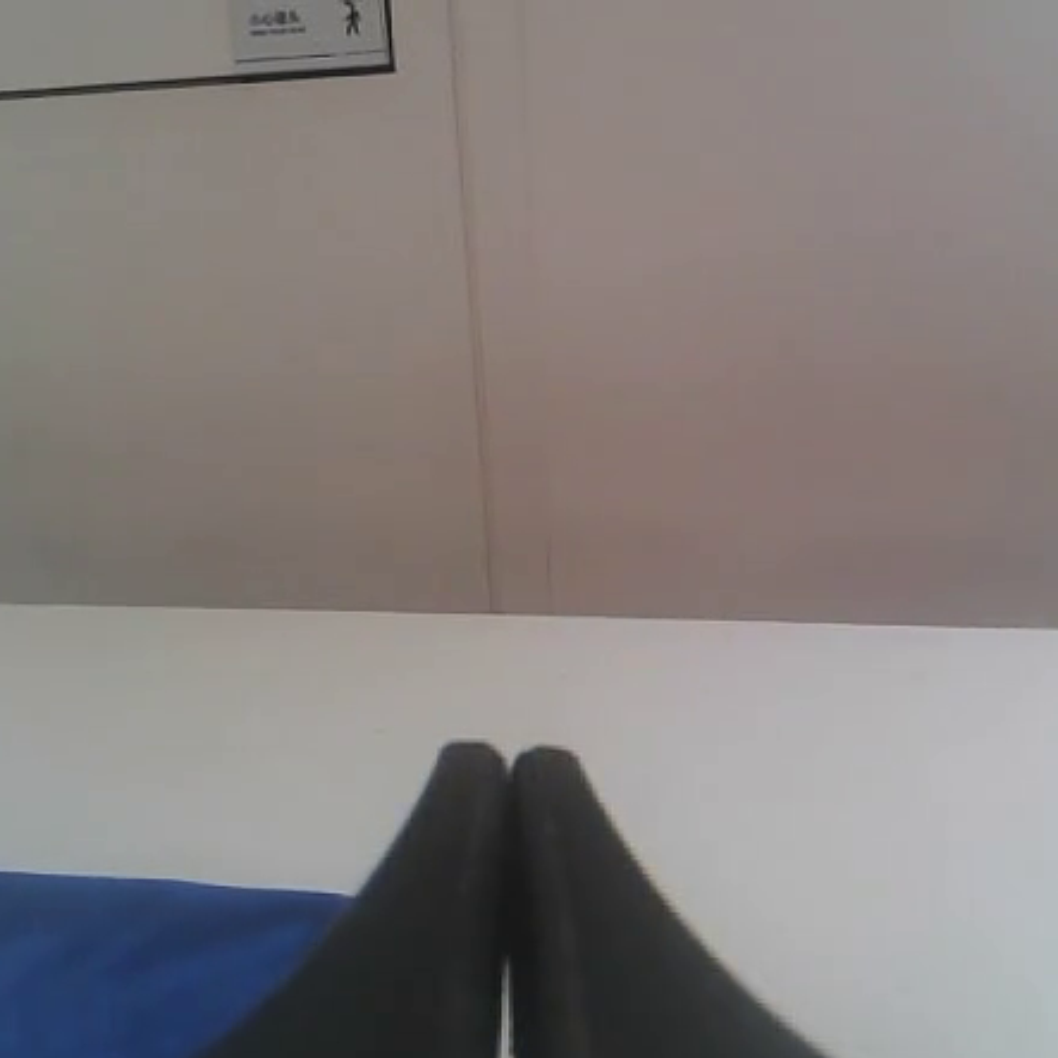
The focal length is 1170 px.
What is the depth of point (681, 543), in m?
0.842
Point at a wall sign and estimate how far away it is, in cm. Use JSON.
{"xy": [283, 48], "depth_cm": 78.7}
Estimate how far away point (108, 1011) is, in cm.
41.7
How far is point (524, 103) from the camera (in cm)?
77.1
